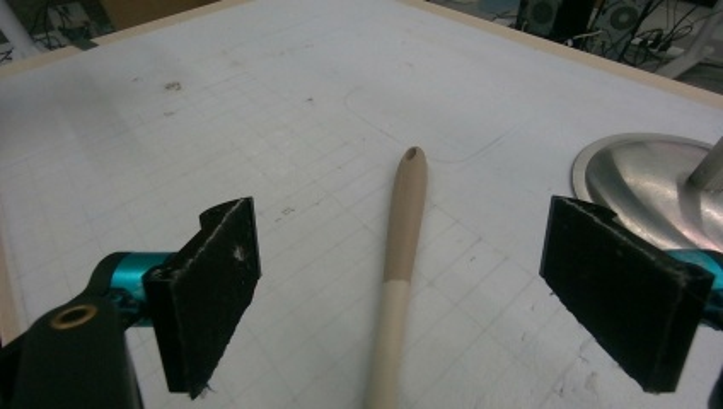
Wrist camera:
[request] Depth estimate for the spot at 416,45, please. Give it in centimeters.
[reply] 43.5 cm
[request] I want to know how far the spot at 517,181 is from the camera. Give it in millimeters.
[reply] 271 mm
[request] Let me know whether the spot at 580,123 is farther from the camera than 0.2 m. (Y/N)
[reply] Y
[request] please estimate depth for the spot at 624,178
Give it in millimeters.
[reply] 260 mm
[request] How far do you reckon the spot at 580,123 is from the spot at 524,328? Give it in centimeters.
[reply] 20.7 cm
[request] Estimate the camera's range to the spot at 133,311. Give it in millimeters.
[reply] 67 mm
